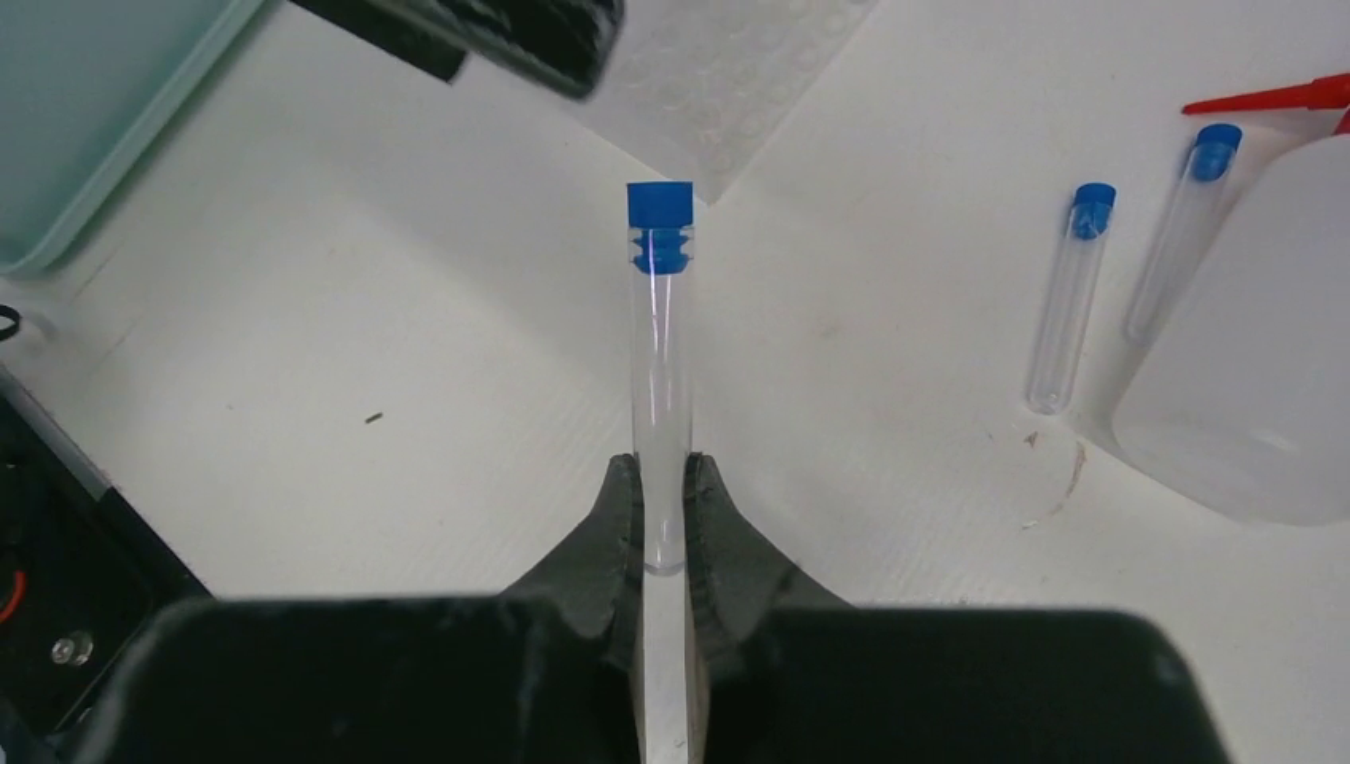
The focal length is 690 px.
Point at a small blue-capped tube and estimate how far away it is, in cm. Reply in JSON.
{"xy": [1188, 229], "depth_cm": 23.9}
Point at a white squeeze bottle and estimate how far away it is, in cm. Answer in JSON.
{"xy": [1229, 422], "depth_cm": 18.1}
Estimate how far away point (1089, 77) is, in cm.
26.1
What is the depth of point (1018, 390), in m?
0.237
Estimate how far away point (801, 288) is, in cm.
26.1
